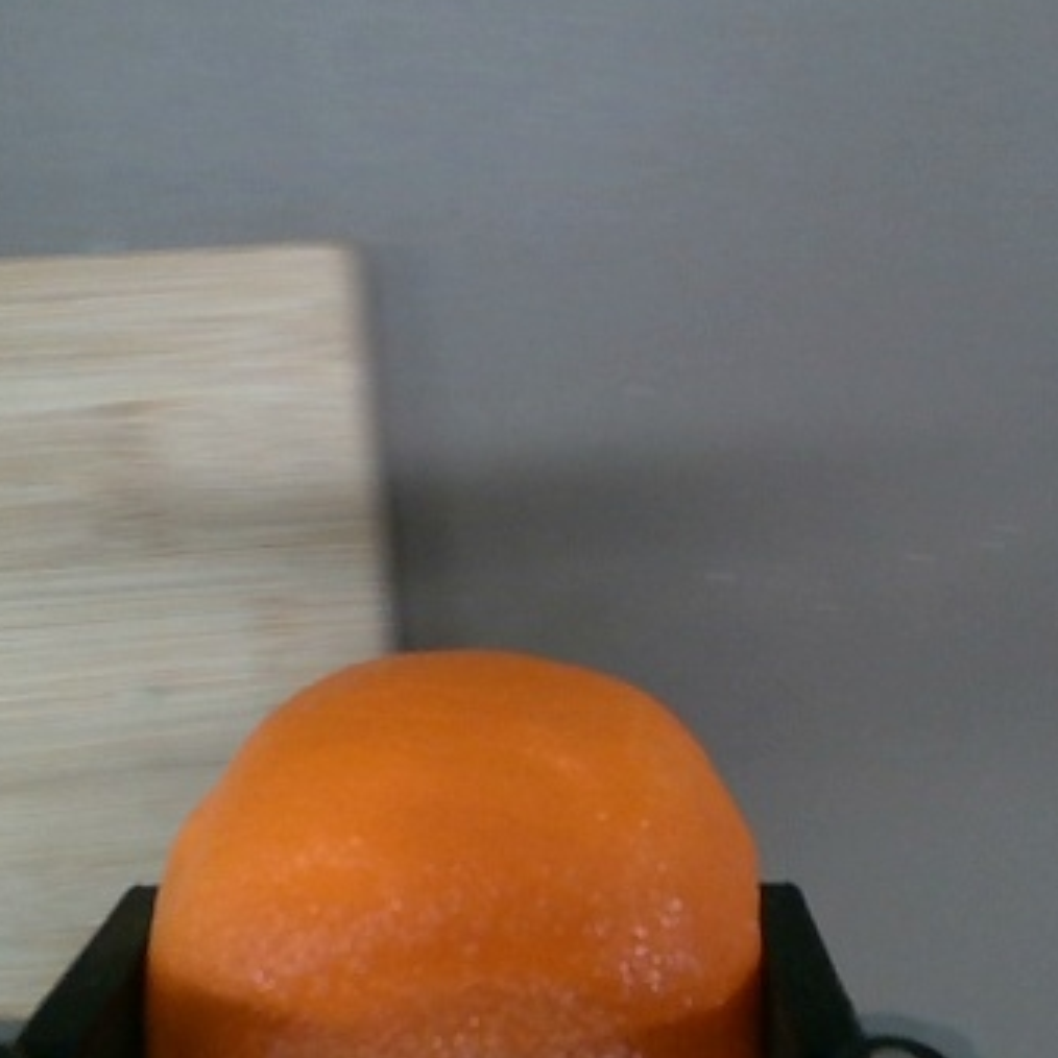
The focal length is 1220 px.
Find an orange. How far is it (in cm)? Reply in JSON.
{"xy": [455, 943], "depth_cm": 12.2}
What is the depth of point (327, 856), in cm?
12.7
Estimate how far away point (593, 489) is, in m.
0.32
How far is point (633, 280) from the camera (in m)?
0.31
